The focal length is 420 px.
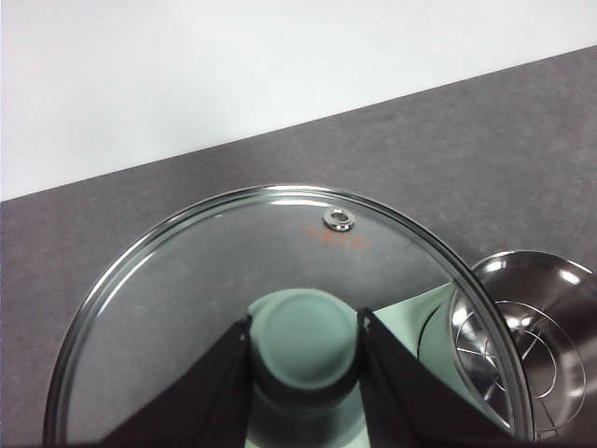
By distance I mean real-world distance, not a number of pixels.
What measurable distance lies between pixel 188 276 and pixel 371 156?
0.463 m

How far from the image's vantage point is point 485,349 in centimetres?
37.0

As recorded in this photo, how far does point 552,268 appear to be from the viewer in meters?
0.371

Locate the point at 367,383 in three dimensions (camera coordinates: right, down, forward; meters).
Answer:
(0.015, 0.039, 0.105)

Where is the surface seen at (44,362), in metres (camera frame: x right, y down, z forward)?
(-0.264, 0.140, 0.430)

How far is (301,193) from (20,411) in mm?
402

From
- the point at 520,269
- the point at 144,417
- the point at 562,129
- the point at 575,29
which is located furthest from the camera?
the point at 575,29

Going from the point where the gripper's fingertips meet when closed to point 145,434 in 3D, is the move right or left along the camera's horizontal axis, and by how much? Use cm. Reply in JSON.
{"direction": "left", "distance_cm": 2.7}

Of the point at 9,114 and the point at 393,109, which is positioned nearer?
the point at 9,114

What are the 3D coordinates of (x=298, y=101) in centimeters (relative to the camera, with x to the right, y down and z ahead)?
(-1.0, -17.2, 59.1)

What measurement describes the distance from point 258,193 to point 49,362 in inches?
15.10

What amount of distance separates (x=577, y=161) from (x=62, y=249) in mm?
686

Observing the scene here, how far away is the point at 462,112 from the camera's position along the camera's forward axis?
645 millimetres

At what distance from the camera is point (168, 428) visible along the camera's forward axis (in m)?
0.070

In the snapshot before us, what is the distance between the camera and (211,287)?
164 millimetres

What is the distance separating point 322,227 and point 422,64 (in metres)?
0.540

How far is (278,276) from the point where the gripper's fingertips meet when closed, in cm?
4.8

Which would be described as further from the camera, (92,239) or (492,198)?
(492,198)

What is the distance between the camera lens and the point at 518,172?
1.920ft

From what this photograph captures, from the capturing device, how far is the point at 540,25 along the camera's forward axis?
26.20 inches

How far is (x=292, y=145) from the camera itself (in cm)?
59.9

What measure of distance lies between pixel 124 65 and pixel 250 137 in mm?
198

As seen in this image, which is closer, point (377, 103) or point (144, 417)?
point (144, 417)

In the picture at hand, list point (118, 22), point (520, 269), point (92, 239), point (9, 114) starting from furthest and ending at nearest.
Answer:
1. point (92, 239)
2. point (9, 114)
3. point (118, 22)
4. point (520, 269)

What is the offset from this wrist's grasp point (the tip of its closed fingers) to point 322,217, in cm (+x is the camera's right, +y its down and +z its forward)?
(0.6, -3.3, 5.2)

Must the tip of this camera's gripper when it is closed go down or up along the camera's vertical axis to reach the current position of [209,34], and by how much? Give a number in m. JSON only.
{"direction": "up", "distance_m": 0.236}

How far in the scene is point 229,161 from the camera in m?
0.586
